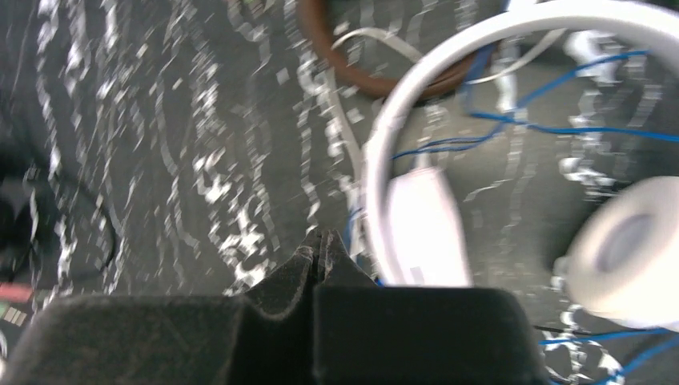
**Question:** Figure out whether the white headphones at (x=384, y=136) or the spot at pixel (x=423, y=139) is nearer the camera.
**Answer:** the white headphones at (x=384, y=136)

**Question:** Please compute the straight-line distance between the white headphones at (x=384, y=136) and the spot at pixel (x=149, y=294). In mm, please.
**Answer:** 284 millimeters

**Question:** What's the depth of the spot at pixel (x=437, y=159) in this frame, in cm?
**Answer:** 25.8 centimeters

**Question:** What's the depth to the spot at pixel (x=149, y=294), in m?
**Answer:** 0.339 meters

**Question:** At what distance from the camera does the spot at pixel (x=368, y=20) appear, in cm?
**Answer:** 26.1 centimeters

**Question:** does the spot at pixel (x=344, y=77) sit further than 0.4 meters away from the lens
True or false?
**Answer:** false

